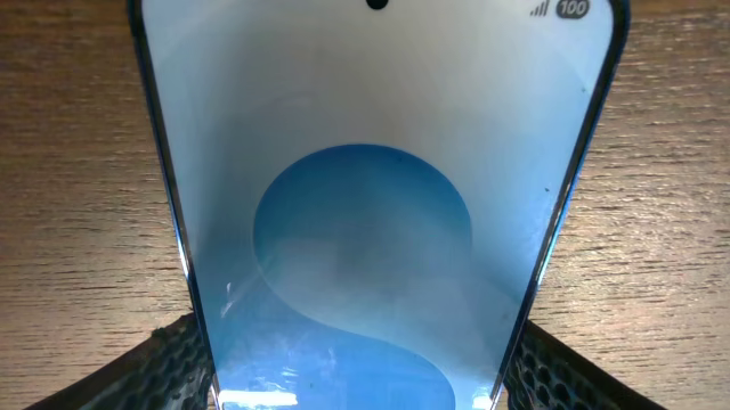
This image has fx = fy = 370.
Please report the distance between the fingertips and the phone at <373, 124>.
approx. 2.3 inches

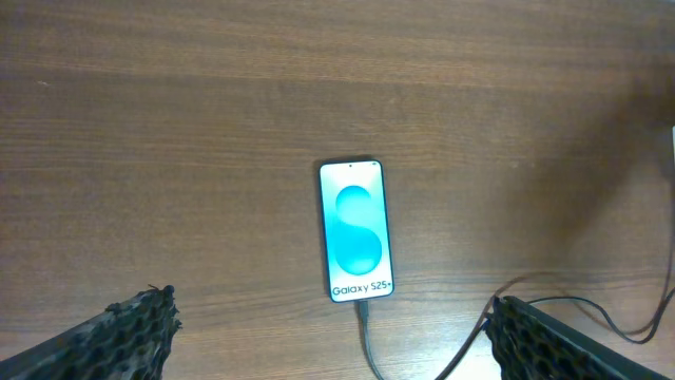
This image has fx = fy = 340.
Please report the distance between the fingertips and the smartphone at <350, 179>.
approx. 12.0 inches

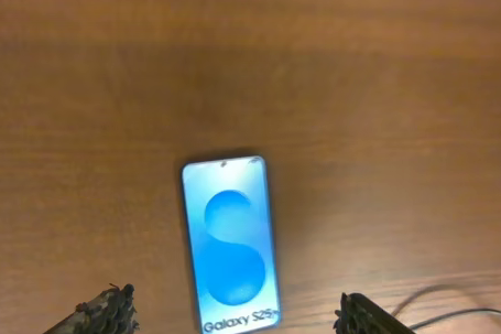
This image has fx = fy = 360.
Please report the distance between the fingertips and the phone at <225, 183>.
approx. 8.5 inches

